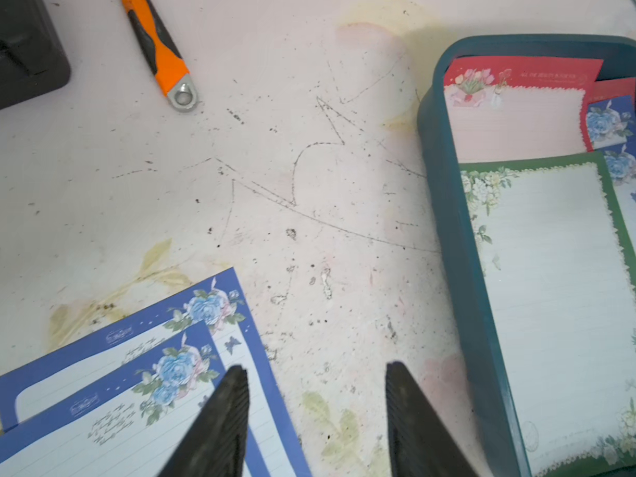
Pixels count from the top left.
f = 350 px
**Question:** How far do the arm's fingertips sit from the blue-edged sheet at (211, 304), in inches?
**Answer:** 7.7 inches

